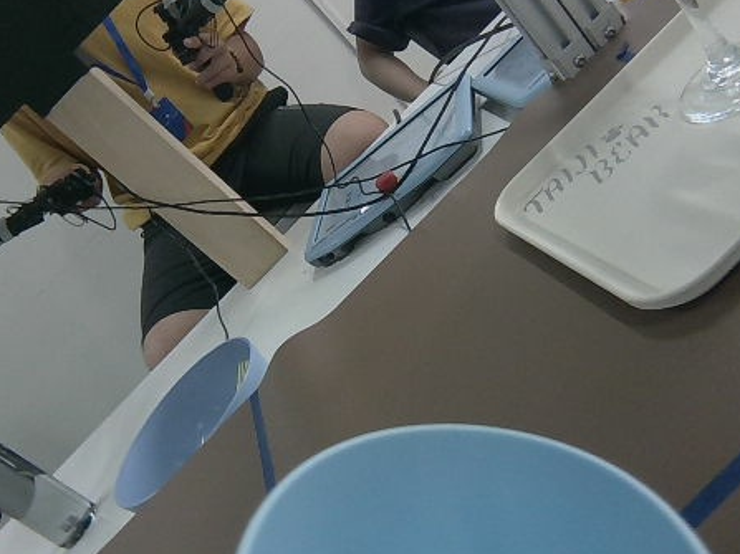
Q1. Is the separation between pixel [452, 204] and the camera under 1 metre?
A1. Yep.

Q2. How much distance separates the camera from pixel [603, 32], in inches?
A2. The camera is 23.4 inches from pixel [603, 32].

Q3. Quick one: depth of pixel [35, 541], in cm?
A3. It's roughly 116.7 centimetres from the lens.

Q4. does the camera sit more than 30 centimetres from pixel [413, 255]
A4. Yep.

